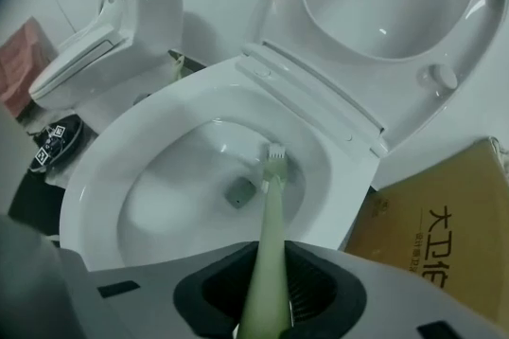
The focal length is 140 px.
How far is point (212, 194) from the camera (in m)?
0.365
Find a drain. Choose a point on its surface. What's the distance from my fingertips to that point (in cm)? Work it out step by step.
Where the fingertips would meet: pixel (266, 236), depth ≈ 10.7 cm
Drain: pixel (239, 193), depth ≈ 41.1 cm
Ahead = object depth − fingertip depth = 41.1 − 10.7 = 30.4 cm
Right of the fingertips ≈ -9.8 cm
Down from the fingertips ≈ 1.8 cm
Total distance = √(ahead² + right² + down²) = √(30.4² + (-9.8)² + 1.8²) = 32.0 cm
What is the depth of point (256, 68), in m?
0.236
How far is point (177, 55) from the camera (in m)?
0.682
